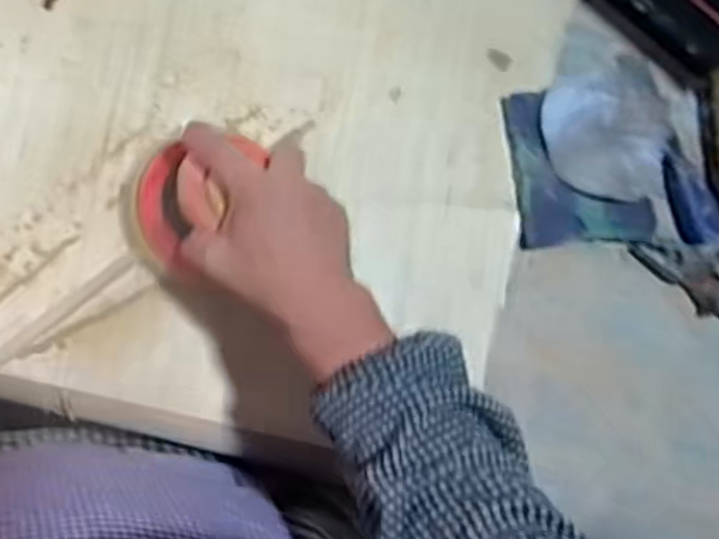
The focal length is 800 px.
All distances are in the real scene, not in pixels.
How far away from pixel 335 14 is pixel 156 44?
5.66 inches

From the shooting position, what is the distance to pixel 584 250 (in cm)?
66.7

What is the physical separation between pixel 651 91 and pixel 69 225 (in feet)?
1.545

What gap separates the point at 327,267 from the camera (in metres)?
0.472

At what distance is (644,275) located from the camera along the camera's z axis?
26.71 inches

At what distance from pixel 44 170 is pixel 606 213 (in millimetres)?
418

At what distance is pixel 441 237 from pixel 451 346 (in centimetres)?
19.9

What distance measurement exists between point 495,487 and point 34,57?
0.410 m

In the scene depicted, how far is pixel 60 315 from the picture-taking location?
52.3 centimetres

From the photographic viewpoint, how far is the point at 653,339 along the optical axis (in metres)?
0.669

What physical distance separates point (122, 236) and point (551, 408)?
1.114ft

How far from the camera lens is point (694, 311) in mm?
696

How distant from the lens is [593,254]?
26.32 inches

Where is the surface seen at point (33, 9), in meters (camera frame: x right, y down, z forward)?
(-0.235, -0.190, 0.539)

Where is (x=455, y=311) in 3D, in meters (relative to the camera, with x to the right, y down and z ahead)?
(0.064, 0.030, 0.629)

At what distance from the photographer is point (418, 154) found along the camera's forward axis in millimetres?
635

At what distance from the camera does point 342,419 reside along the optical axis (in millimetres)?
425

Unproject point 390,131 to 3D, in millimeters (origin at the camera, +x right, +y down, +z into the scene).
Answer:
(18, -105, 627)
